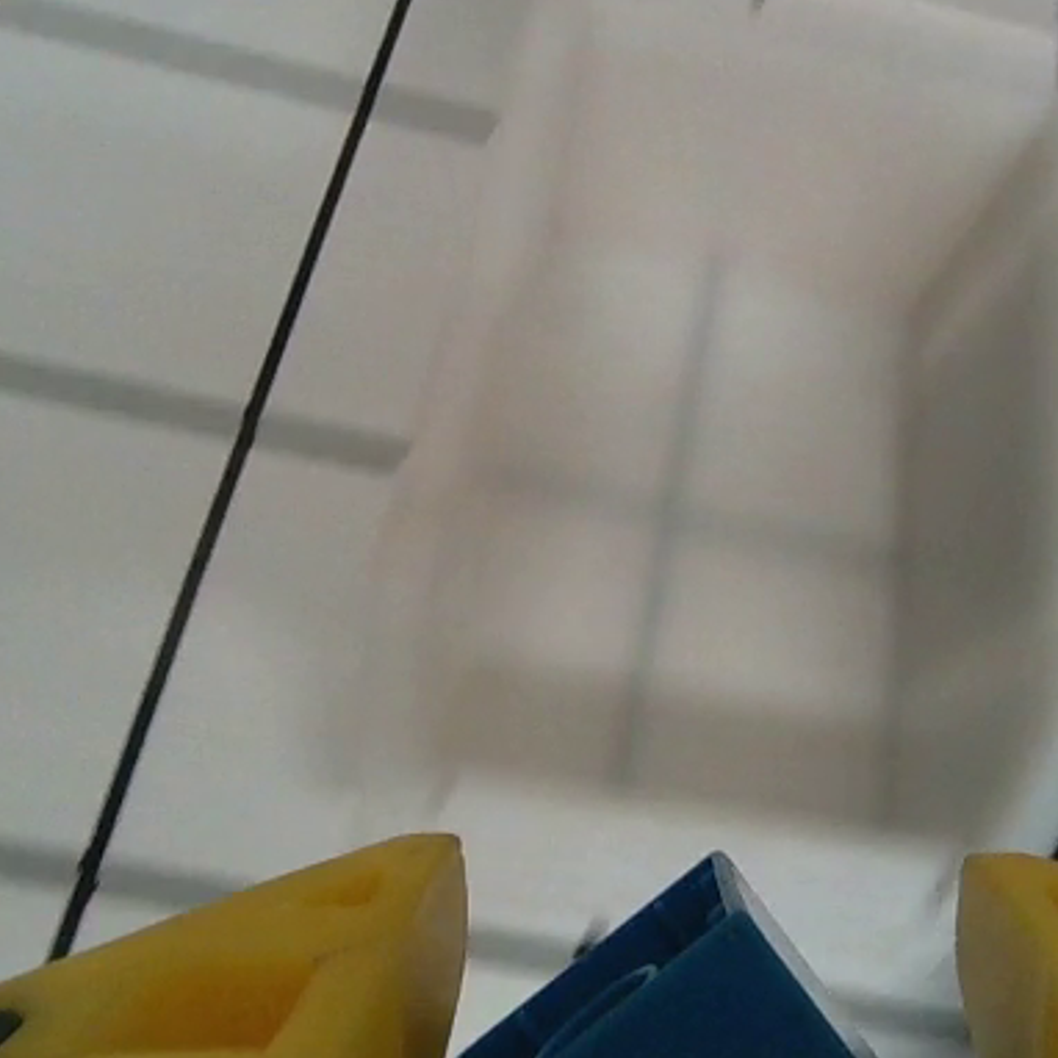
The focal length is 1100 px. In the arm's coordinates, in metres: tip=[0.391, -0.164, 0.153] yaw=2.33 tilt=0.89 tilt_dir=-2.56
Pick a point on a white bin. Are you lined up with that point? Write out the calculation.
White bin: at (749, 555)
Spot straight below the gripper: (703, 900)
Gap right in the picture ≈ 0.042 m
Gap up in the picture ≈ 0.086 m
Picture right, in the arm's axes = (cos(yaw), sin(yaw)) = (cos(2.33), sin(2.33)) = (-0.688, 0.725)
Picture up, in the arm's axes = (-sin(yaw), cos(yaw)) = (-0.725, -0.688)
Move = gap right × picture right + gap up × picture up = 0.042 × (-0.688, 0.725) + 0.086 × (-0.725, -0.688) = (-0.091, -0.029) m
New position = tip + move = (0.391, -0.164) + (-0.091, -0.029) = (0.300, -0.193) m
Length of the move = √((-0.091)² + (-0.029)²) = 0.096 m
Lined up (within 0.02 m)? 0.096 ≥ 0.02, so no
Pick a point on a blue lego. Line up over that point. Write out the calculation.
Blue lego: at (688, 1039)
Spot straight below the gripper: (703, 900)
Gap right in the picture ≈ -0.001 m
Gap up in the picture ≈ -0.011 m
Picture right, in the arm's axes = (cos(yaw), sin(yaw)) = (cos(2.33), sin(2.33)) = (-0.688, 0.725)
Picture up, in the arm's axes = (-sin(yaw), cos(yaw)) = (-0.725, -0.688)
Move = gap right × picture right + gap up × picture up = -0.001 × (-0.688, 0.725) + (-0.011) × (-0.725, -0.688) = (0.009, 0.007) m
New position = tip + move = (0.391, -0.164) + (0.009, 0.007) = (0.400, -0.157) m
Length of the move = √(0.009² + 0.007²) = 0.011 m
Lined up to begin with (within 0.02 m)? 0.011 < 0.02, so yes
